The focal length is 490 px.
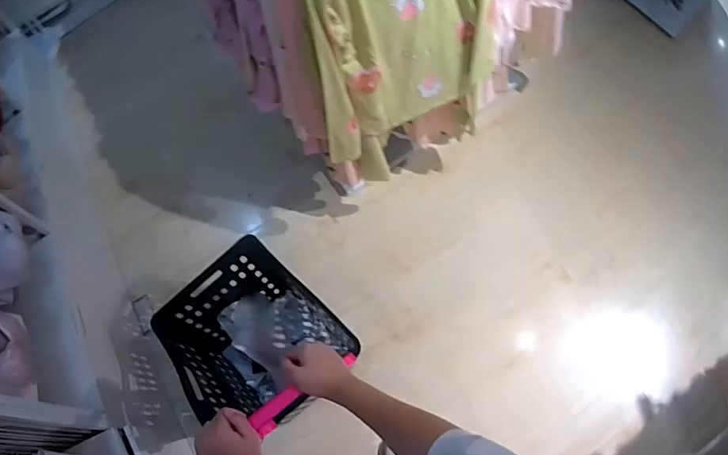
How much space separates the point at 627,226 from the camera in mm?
1529

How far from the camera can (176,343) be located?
1.19m

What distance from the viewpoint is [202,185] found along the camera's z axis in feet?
5.86

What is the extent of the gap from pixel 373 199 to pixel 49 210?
1104 mm

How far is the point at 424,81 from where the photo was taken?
1136 mm

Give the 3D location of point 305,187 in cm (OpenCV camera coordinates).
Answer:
(-21.0, -14.4, 174.9)

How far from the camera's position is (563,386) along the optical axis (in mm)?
1466

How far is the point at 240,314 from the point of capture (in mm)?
1342

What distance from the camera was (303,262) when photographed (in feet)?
5.54

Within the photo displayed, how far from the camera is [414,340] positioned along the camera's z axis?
1.56 meters

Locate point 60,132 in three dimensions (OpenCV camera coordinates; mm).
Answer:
(-1267, -392, 1744)

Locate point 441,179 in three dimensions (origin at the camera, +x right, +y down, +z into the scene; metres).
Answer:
(0.274, -0.161, 1.700)

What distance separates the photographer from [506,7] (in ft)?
3.69

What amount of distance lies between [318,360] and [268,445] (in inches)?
37.64

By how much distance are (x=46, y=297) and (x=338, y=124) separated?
943mm

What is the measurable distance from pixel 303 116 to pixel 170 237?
0.90 m
